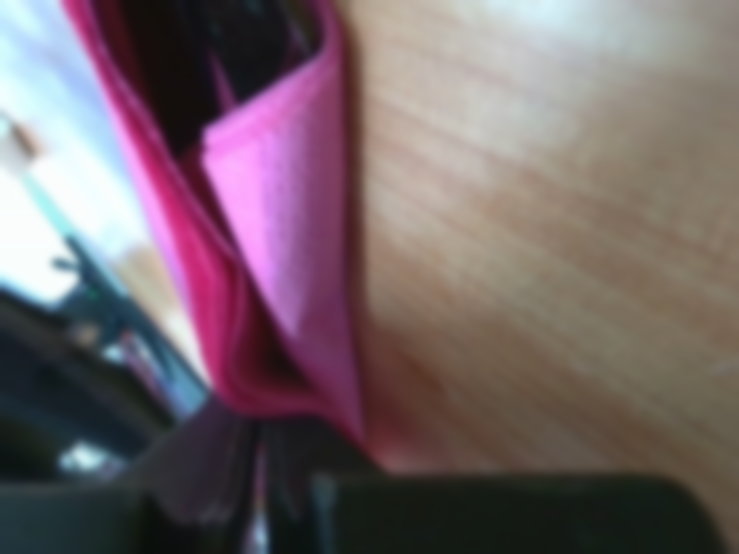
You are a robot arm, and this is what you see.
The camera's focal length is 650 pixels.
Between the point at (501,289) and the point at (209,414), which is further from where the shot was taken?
The point at (209,414)

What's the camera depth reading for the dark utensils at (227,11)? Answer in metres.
0.070 m

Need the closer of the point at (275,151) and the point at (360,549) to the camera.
The point at (360,549)

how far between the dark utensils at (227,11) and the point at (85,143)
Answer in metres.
0.173 m

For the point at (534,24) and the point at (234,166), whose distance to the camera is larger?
The point at (234,166)

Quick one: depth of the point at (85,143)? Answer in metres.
0.219 m

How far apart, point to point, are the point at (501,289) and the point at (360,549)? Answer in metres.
0.041 m

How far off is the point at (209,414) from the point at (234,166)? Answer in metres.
0.046 m

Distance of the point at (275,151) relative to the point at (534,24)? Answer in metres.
0.034 m

